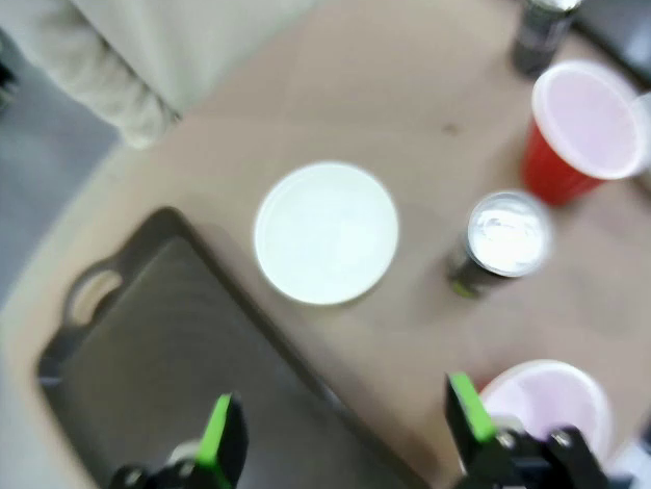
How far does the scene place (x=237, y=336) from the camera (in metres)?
0.326

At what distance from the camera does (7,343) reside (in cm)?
38.5

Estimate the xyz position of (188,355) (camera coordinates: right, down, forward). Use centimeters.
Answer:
(-12.9, 10.4, 33.0)

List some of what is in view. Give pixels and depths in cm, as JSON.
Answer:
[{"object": "Pepsi can", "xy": [503, 234], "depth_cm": 19.9}, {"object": "red cup", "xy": [548, 403], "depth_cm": 23.4}]

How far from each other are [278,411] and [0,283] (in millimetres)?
2121

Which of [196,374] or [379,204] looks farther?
[196,374]

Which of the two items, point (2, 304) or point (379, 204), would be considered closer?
point (379, 204)

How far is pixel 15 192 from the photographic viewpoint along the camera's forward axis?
161.9cm

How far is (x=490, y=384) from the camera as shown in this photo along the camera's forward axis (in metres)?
0.282

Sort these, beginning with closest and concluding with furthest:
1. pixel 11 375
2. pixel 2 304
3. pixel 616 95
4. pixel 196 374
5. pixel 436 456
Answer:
pixel 616 95 < pixel 436 456 < pixel 196 374 < pixel 11 375 < pixel 2 304

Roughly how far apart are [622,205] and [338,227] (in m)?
0.285

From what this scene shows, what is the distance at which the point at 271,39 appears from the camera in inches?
15.87

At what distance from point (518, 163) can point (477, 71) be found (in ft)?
0.368

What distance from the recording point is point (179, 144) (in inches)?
15.34

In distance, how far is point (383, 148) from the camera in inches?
13.59

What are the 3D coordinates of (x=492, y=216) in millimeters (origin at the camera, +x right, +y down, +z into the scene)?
(96, -16, 203)

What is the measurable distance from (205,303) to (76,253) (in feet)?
0.648

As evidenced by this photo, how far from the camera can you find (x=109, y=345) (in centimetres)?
34.8
